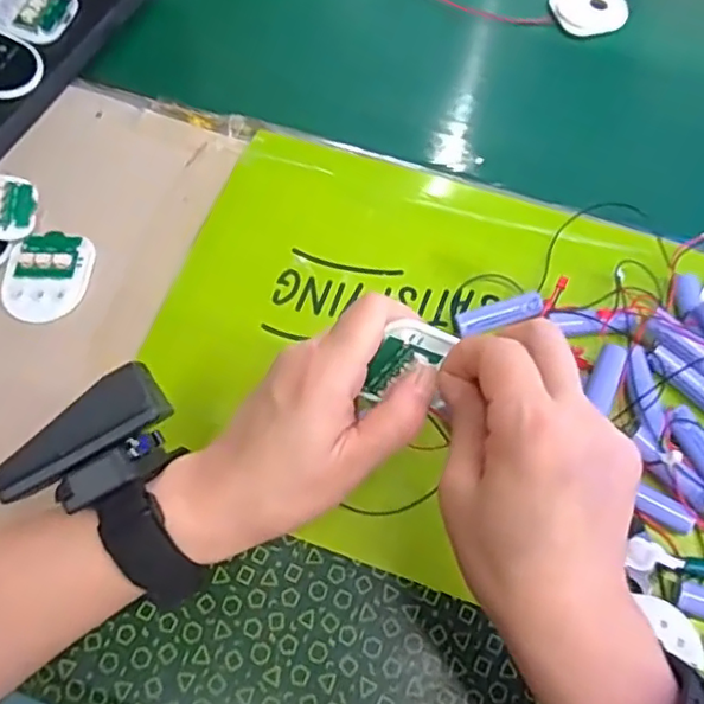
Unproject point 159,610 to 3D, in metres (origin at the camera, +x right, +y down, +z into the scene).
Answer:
(-0.092, 0.122, 0.347)

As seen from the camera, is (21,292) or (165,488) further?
(21,292)

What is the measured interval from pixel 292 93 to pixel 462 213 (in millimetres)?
277

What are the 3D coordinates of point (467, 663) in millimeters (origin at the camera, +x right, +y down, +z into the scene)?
(54, 143, 339)

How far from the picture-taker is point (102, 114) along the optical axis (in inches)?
18.47

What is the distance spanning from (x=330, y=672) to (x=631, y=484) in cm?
16.4

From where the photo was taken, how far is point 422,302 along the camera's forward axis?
41.6cm

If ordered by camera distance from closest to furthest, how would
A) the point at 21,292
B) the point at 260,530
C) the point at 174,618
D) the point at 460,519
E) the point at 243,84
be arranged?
the point at 460,519 → the point at 260,530 → the point at 174,618 → the point at 21,292 → the point at 243,84

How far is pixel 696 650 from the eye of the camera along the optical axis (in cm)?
32.2

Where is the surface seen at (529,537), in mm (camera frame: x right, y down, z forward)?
(60, 62, 246)

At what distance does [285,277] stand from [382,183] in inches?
3.64

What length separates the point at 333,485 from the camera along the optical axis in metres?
0.290

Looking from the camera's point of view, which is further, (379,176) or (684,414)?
(379,176)

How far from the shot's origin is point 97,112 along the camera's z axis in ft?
1.540

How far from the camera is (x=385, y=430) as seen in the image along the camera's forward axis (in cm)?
28.6

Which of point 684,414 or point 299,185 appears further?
point 299,185

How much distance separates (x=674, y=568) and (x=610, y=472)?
0.389 ft

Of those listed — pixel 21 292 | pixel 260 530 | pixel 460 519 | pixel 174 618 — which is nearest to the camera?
pixel 460 519

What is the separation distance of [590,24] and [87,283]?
0.422m

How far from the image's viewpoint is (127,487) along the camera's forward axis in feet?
0.947

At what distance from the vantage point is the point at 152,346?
0.401 metres

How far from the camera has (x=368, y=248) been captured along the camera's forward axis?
43.0cm
